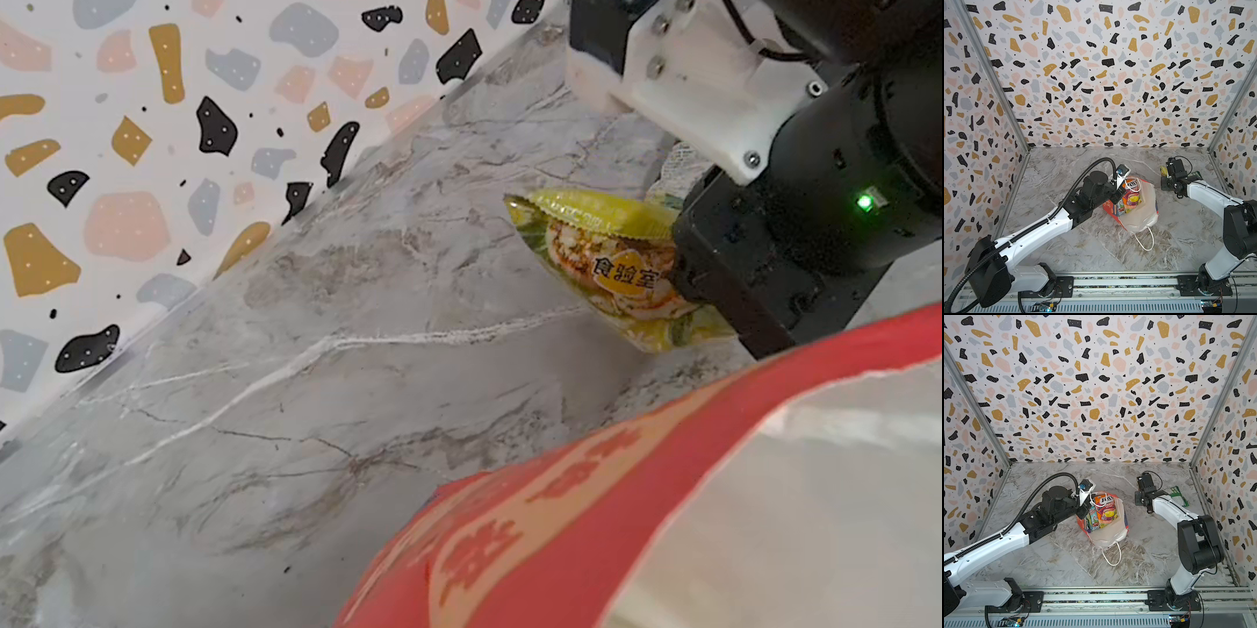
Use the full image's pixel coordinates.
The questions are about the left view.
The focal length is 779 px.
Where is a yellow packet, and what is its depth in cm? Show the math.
Pixel: (611, 265)
Edges: (587, 302), (672, 206)
Span in pixels = sqrt((672 - 587)^2 + (302 - 206)^2) = 128 px
Actual span ≈ 5.6 cm
Distance = focal length * actual span / span in pixels = 779 * 5.6 / 128 = 34.1 cm
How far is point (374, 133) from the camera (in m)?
0.683
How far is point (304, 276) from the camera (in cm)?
56.2
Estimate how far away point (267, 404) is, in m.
0.488
